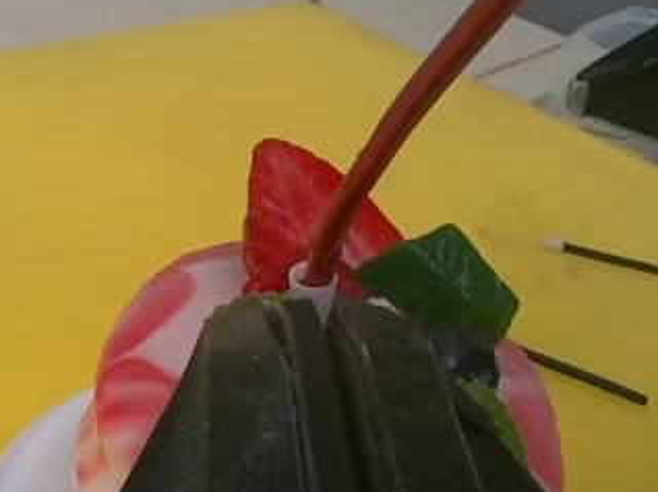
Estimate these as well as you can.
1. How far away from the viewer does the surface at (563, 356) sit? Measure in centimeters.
28.3 cm
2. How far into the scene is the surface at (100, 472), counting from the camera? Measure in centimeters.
12.4 cm
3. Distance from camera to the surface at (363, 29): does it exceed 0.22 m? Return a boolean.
True
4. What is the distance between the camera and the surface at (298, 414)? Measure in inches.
2.7 in
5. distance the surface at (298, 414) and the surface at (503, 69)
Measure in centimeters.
53.0 cm
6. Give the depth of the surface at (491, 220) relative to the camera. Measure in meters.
0.351 m
